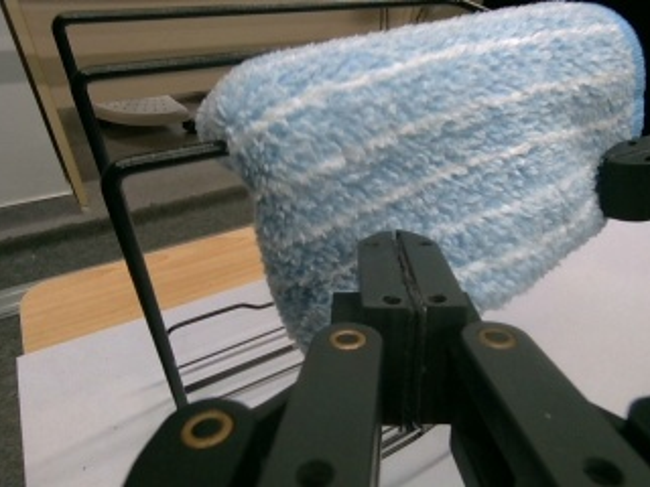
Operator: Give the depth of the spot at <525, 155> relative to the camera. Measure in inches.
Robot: roughly 5.4 inches
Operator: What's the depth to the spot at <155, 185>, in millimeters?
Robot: roughly 1507 millimeters
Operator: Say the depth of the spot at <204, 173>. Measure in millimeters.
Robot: roughly 1590 millimeters
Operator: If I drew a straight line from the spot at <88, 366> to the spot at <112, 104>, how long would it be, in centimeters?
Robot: roughly 153.5 centimeters
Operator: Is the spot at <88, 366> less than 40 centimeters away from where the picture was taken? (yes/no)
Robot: yes
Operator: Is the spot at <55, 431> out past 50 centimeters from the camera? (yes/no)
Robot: no
